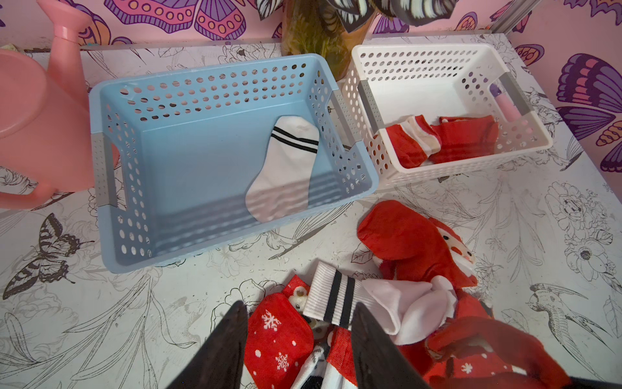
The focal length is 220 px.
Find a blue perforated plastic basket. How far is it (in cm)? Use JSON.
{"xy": [202, 74], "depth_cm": 28.5}
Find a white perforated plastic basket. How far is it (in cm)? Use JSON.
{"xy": [437, 51], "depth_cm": 38.9}
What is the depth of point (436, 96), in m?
0.453
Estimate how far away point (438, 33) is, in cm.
55.4
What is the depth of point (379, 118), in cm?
30.1
